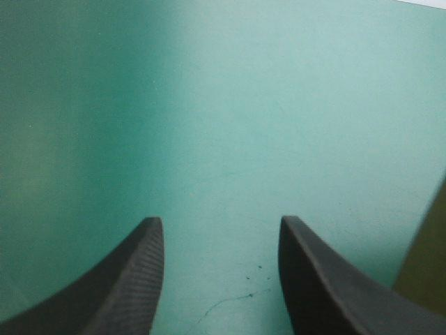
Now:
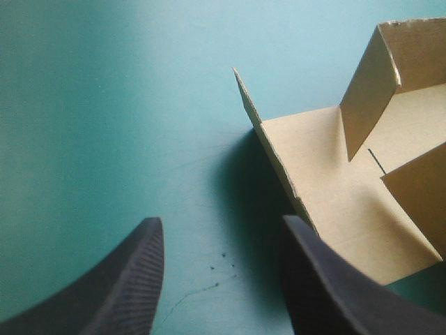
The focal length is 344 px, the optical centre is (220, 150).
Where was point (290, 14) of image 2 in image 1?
[343, 38]
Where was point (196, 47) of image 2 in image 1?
[249, 62]
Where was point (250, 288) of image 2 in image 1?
[284, 304]
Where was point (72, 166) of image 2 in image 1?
[123, 162]
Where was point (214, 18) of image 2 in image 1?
[268, 35]
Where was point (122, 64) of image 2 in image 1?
[178, 71]
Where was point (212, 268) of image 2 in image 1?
[247, 278]
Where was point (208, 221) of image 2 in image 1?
[246, 231]
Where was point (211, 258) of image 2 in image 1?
[248, 268]
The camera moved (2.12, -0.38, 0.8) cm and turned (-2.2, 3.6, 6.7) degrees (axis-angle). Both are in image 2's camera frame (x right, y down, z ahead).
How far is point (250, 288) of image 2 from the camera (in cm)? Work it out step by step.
Same point in image 1: (284, 304)
Lens distortion: small
Corrected for the turn = (284, 304) rotated by (2.2, -3.6, -6.7) degrees = (277, 280)
Shift in x = 277 − 250 = 27 px
Pixels from centre = 277 − 220 = 57 px
Depth = (focal length × move right − pixels from centre × move ahead) ÷ shift = (344 × 2.12 − 57 × 0.8) ÷ 27 = (729.28 − 45.6) ÷ 27 = 683.68 ÷ 27 = 25.3 cm
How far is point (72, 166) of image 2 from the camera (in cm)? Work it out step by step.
Same point in image 1: (123, 162)
Lens distortion: small
Corrected for the turn = (123, 162) rotated by (2.2, -3.6, -6.7) degrees = (101, 162)
Shift in x = 101 − 72 = 29 px
Pixels from centre = 101 − 220 = -119 px
Depth = (focal length × move right − pixels from centre × move ahead) ÷ shift = (344 × 2.12 − (-119) × 0.8) ÷ 29 = (729.28 − (-95.2)) ÷ 29 = 824.48 ÷ 29 = 28.4 cm
